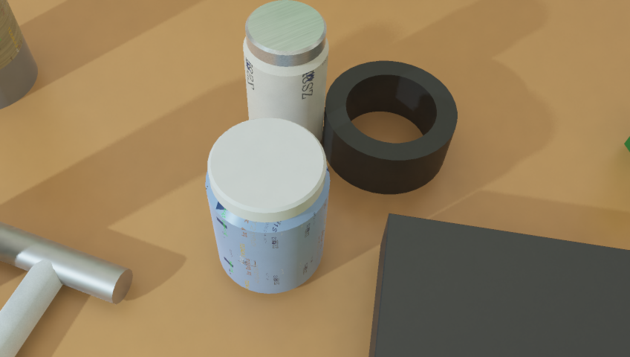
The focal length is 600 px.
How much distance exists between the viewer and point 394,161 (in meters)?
0.466

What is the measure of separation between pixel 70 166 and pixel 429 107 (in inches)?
12.28

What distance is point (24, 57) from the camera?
539mm

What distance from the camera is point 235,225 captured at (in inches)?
14.59

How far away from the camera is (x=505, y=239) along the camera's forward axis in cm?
42.6

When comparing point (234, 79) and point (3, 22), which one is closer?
point (3, 22)

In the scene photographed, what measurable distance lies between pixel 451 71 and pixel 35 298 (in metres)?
0.419

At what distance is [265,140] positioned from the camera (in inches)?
15.15

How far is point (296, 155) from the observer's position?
37.9 cm

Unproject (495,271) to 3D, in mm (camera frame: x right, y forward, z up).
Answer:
(125, 411, -64)

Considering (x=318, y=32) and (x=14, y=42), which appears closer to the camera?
(x=318, y=32)

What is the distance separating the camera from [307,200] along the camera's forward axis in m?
0.363

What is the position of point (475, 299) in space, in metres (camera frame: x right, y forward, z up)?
(0.107, 0.398, -0.081)

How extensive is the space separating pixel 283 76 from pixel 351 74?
0.104 metres

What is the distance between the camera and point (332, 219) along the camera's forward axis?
1.600 ft

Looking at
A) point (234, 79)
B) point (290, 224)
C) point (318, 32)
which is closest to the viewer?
point (290, 224)

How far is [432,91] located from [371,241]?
140 millimetres

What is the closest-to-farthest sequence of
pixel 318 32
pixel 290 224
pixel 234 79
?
pixel 290 224
pixel 318 32
pixel 234 79

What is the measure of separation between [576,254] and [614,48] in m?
0.302

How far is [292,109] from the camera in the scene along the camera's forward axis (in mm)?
460

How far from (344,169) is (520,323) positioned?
18.6 centimetres

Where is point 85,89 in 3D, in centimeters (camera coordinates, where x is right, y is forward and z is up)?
(-21.6, 55.9, 8.3)

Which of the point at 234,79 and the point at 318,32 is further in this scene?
the point at 234,79
